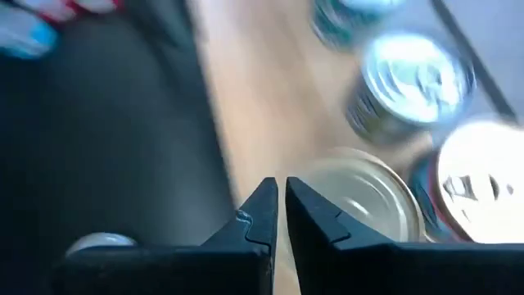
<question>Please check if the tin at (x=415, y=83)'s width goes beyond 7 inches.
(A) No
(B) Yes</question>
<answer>A</answer>
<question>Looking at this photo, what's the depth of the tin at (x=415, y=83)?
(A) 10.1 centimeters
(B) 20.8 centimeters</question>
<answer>B</answer>
